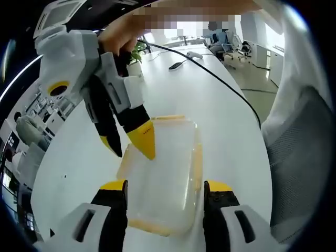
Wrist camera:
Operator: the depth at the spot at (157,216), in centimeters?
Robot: 14.4
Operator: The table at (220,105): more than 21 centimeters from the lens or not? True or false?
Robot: true
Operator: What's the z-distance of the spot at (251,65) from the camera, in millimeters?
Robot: 2243
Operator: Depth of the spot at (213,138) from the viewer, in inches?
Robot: 8.7
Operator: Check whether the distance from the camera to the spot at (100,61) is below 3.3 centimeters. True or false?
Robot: false
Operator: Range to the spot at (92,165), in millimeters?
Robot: 255
